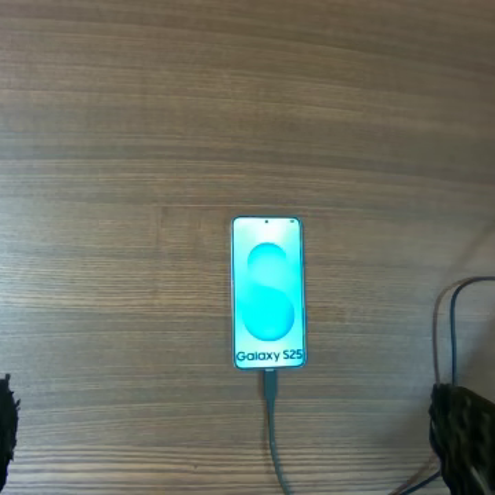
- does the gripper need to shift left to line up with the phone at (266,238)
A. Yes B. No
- B
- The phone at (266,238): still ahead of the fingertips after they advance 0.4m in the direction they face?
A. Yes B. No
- B
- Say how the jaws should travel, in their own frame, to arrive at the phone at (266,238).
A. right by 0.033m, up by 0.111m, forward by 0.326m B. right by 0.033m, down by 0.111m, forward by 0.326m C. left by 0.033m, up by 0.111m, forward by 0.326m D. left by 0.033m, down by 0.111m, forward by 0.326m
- B
